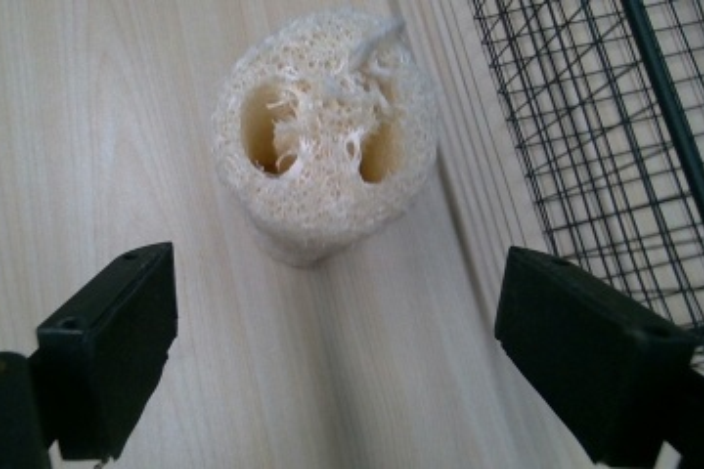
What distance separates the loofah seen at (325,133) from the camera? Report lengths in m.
It's roughly 0.117 m from the lens.
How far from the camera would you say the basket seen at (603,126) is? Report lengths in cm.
I'd estimate 19.3 cm.
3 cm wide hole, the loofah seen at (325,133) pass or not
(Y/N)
N.
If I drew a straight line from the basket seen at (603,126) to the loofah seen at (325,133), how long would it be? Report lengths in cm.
It's about 15.4 cm.
